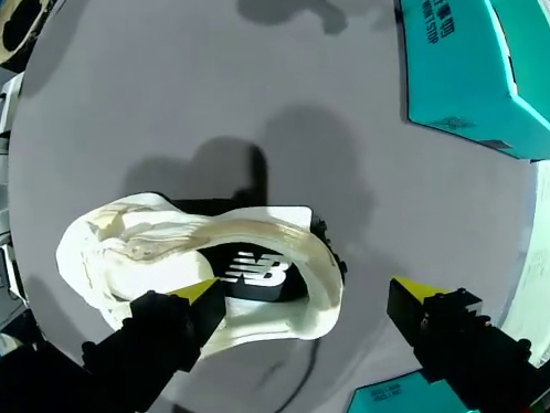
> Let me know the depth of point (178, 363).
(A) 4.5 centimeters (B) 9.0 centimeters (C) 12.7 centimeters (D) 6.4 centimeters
(D) 6.4 centimeters
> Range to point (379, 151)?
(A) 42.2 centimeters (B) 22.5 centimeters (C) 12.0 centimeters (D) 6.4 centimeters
(B) 22.5 centimeters
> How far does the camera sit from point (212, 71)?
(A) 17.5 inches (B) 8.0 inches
(B) 8.0 inches
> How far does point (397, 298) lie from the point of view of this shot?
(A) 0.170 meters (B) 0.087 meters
(B) 0.087 meters
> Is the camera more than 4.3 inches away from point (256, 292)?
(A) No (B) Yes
(B) Yes
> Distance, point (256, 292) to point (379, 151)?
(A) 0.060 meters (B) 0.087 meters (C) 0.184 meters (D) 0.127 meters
(C) 0.184 meters
